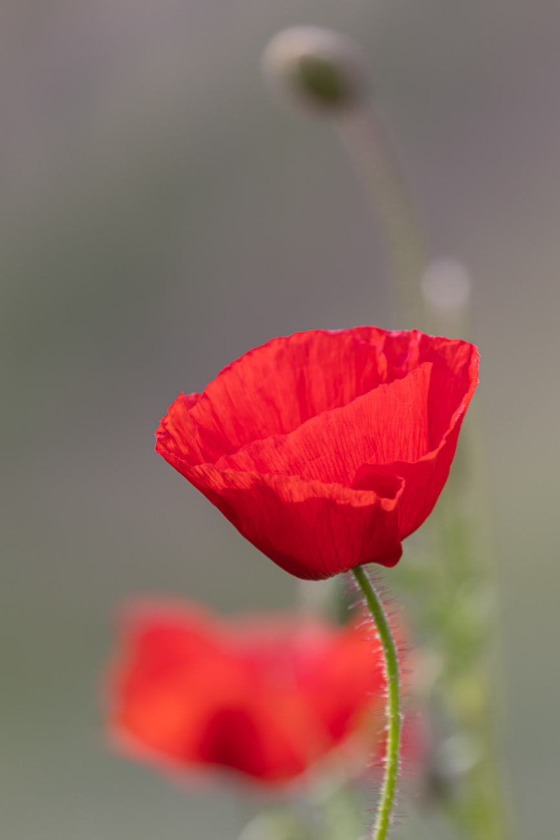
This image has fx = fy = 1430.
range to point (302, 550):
26.7cm
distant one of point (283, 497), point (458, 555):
point (458, 555)
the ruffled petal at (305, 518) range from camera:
26.4cm
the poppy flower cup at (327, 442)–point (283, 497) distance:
1.5cm
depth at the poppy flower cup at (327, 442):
27.0cm
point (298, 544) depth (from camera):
26.7cm
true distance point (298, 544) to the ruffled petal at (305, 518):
0.6cm
